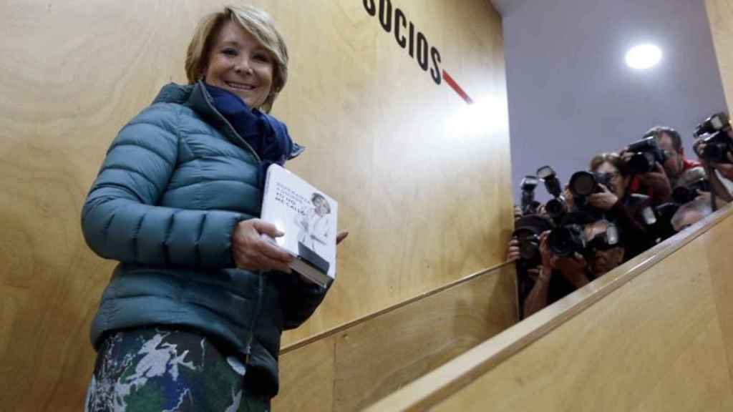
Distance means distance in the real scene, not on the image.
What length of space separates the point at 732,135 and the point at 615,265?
0.66m

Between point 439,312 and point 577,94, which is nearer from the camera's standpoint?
point 439,312

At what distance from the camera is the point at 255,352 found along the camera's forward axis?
0.76 metres

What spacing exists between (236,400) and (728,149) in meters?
2.19

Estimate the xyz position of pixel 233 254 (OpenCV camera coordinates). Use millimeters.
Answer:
(-158, 58, 715)

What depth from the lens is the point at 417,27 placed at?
2.39 metres

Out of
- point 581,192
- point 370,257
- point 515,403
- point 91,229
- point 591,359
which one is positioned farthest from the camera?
point 581,192

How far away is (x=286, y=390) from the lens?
1400 millimetres

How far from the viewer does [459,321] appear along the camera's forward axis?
7.16 ft

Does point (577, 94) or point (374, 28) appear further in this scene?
point (577, 94)

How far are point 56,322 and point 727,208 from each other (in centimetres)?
169

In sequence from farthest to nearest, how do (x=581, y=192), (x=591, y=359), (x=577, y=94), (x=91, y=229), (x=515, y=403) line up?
1. (x=577, y=94)
2. (x=581, y=192)
3. (x=591, y=359)
4. (x=515, y=403)
5. (x=91, y=229)

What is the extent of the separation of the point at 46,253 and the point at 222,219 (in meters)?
0.53

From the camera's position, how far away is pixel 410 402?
665mm

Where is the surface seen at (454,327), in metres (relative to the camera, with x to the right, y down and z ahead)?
(0.31, 0.43, 2.13)

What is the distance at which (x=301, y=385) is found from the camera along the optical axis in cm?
145

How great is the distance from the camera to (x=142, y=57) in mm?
1305

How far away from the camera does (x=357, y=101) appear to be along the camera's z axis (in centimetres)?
190

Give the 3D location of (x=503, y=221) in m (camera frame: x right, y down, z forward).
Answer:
(0.63, 0.07, 2.77)

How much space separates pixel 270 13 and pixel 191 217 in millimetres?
1055

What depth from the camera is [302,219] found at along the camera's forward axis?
80cm

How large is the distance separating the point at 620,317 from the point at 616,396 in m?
0.16

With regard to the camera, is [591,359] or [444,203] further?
[444,203]
